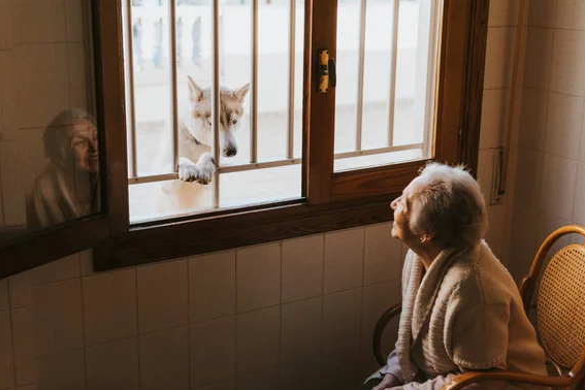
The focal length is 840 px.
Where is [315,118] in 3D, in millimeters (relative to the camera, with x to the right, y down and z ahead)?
(69, -234, 2540)

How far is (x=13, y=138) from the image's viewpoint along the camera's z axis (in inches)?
77.2

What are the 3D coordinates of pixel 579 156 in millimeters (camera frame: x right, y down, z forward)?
(962, -130, 2803)

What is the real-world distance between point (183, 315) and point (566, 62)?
4.97 ft

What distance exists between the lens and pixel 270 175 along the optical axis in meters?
2.89

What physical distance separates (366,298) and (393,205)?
2.20 ft

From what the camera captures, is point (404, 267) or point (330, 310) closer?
point (404, 267)

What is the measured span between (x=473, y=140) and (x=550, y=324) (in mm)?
741

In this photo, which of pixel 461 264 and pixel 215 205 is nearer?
pixel 461 264

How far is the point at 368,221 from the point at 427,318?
2.13 feet

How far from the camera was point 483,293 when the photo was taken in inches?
81.2

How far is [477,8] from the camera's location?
2.78 meters

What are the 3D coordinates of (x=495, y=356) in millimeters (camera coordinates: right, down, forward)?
(497, 395, 2045)

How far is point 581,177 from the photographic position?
2.81 m

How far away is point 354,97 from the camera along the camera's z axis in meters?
2.73

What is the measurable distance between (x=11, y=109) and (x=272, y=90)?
3.42 feet

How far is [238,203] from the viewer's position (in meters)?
2.58

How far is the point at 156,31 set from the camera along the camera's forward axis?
2.47 m

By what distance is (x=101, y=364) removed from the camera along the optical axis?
2404mm

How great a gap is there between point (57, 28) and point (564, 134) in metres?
1.72

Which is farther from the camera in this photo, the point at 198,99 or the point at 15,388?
the point at 198,99
